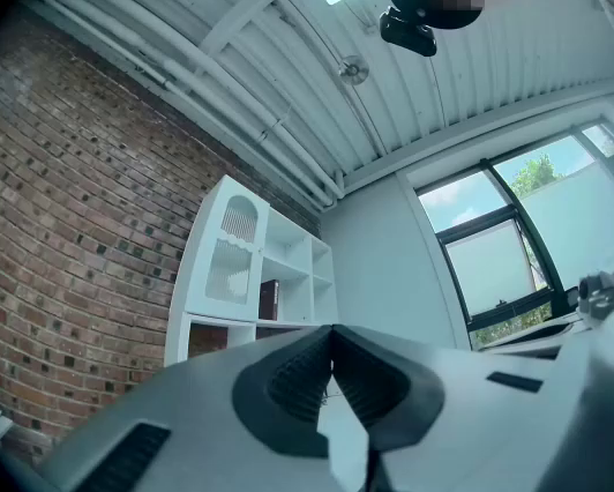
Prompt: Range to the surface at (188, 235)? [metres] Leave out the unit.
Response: 0.9

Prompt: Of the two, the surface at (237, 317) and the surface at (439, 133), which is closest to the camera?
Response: surface at (237, 317)

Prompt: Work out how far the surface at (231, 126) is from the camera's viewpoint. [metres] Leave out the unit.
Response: 1.1

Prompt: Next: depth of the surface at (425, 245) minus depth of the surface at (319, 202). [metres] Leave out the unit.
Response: -0.6

